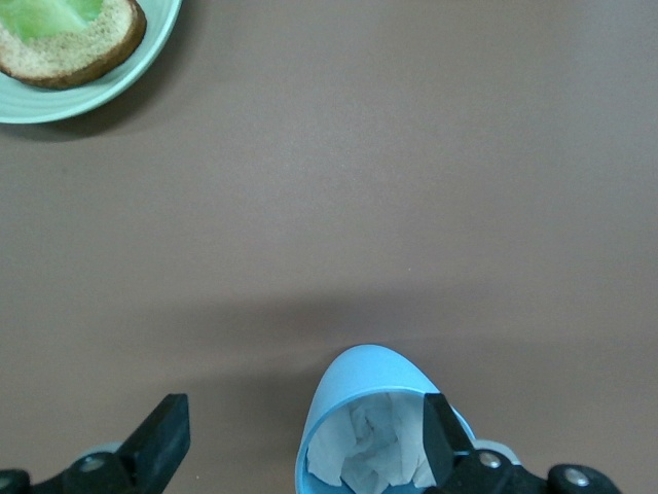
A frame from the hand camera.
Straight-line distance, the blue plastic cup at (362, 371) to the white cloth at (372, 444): forty-one millimetres.
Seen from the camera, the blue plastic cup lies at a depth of one hundred ninety-six millimetres.
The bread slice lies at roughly two hundred thirty-six millimetres from the camera.
